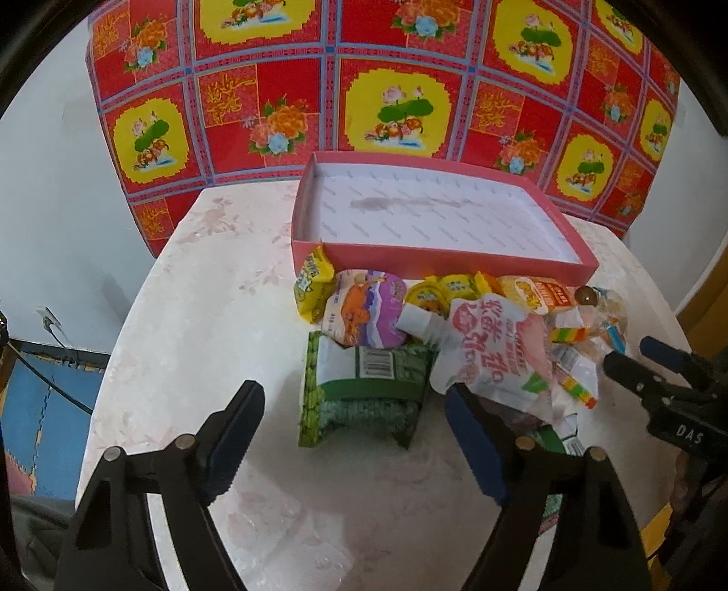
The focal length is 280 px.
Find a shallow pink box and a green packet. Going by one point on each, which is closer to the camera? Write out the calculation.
Shallow pink box: at (405, 216), depth: about 25.1 cm
Green packet: at (355, 386), depth: about 11.4 cm
Depths: 11.4 < 25.1
Closer to the camera: green packet
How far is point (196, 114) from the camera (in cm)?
21.3
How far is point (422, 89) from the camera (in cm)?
21.9
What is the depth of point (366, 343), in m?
0.147
